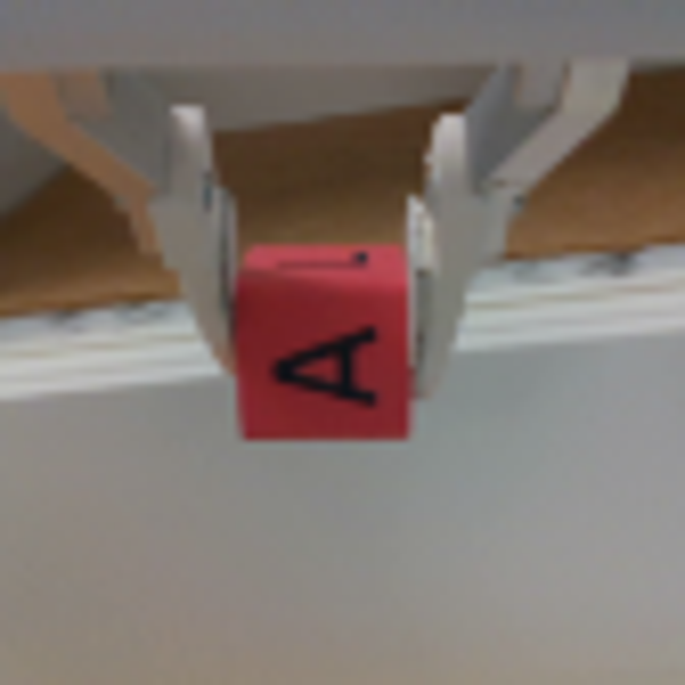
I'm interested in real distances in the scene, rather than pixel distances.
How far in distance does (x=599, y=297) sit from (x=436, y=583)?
0.385 ft

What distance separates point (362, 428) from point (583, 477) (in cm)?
12.7

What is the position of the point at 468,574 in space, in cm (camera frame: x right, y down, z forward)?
(4.3, 8.4, 31.1)

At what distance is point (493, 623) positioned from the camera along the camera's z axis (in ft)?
1.036

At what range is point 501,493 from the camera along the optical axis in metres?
0.303

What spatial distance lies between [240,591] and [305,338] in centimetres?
15.2

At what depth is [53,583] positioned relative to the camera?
0.312 metres

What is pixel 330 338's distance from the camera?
0.197 meters

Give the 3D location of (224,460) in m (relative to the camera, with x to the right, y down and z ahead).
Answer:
(-0.044, 0.041, 0.298)

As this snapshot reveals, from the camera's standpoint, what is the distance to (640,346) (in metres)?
0.289

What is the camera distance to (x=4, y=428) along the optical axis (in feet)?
0.962

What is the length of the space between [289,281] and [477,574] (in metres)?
0.166

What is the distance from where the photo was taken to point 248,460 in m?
0.299

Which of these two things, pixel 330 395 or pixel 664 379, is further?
pixel 664 379

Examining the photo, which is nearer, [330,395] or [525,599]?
[330,395]

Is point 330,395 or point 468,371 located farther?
point 468,371

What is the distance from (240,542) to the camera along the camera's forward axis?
0.308 metres

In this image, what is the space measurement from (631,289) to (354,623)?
0.510 feet

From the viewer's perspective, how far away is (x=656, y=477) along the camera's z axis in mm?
300

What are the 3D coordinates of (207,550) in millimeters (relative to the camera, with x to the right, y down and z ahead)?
(-51, 74, 309)

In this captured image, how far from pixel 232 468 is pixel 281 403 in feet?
0.343
